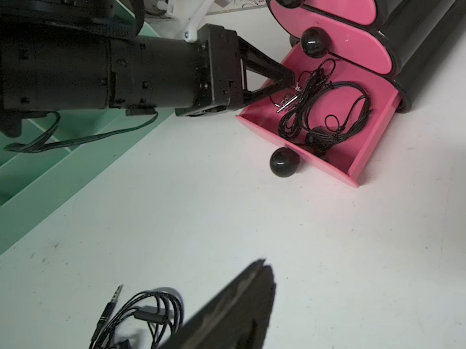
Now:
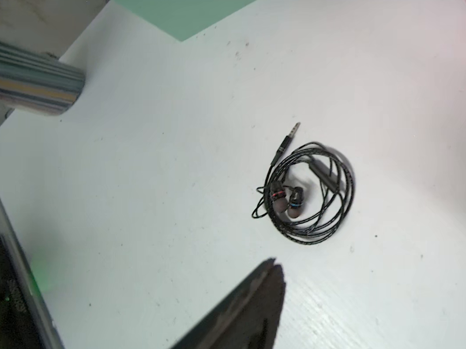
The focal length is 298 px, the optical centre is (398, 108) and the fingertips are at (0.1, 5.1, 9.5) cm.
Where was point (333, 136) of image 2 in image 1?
[157, 277]
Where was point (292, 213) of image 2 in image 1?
out of view
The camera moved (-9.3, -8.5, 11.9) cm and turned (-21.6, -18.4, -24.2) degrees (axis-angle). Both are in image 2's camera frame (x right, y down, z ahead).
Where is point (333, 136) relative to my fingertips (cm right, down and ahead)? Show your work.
Same point in image 1: (157, 277)
Lens distortion: small, but non-square pixels can throw off triangulation
Depth by eye ≈ 26.6 cm
Right of the camera ≈ -5.9 cm
Down from the camera ≈ 2.3 cm
Offset = (right, down, depth) - fingertips = (-5.9, 2.3, 26.6) - (0.1, 5.1, 9.5) = (-6.0, -2.8, 17.1) cm
Between the fingers? no
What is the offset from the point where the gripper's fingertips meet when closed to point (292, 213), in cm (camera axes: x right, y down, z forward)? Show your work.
Same point in image 1: out of view, so can't triangulate
Depth by eye ≈ 24.3 cm
Right of the camera ≈ -8.7 cm
Down from the camera ≈ 8.0 cm
Offset = (right, down, depth) - fingertips = (-8.7, 8.0, 24.3) - (0.1, 5.1, 9.5) = (-8.8, 2.9, 14.8) cm
Between the fingers? no
